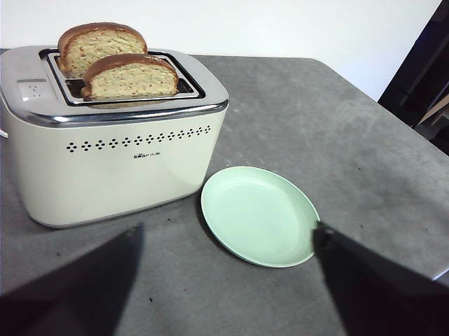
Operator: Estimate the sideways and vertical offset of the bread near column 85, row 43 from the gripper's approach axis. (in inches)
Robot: 6.5 inches left and 3.1 inches up
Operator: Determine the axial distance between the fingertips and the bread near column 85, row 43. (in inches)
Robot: 10.9 inches
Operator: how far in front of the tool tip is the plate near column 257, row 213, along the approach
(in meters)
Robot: 0.346 meters
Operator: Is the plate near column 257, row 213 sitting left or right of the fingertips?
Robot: Right
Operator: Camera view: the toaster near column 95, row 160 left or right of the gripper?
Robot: Left
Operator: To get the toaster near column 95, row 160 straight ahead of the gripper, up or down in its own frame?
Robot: Down
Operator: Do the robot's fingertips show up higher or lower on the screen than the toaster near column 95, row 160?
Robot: Lower
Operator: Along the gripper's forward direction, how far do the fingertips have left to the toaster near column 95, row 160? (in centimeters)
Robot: 21.5 centimeters
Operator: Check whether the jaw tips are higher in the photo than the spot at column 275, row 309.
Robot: Yes
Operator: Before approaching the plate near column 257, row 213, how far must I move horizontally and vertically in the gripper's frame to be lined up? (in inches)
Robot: 1.8 inches right and 7.1 inches down
